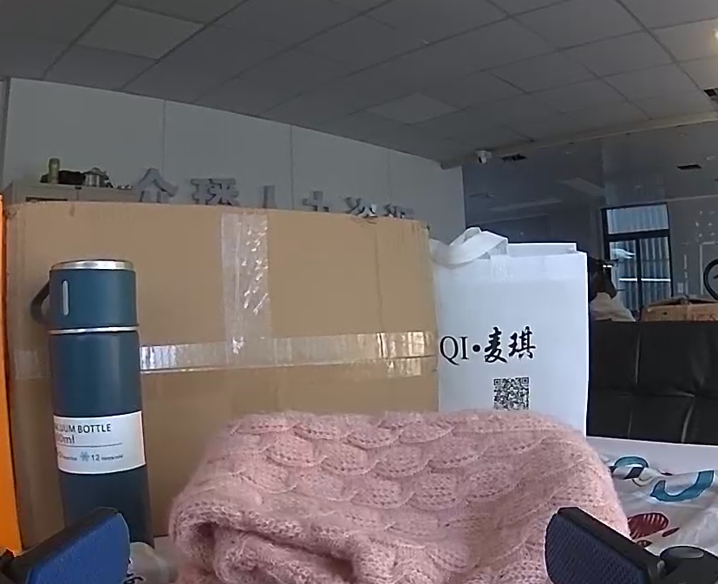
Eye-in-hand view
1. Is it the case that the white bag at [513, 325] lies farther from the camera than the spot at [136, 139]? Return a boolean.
false
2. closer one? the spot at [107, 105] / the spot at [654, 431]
the spot at [654, 431]
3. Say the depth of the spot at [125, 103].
14.0 feet
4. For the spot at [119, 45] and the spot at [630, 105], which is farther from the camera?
the spot at [630, 105]
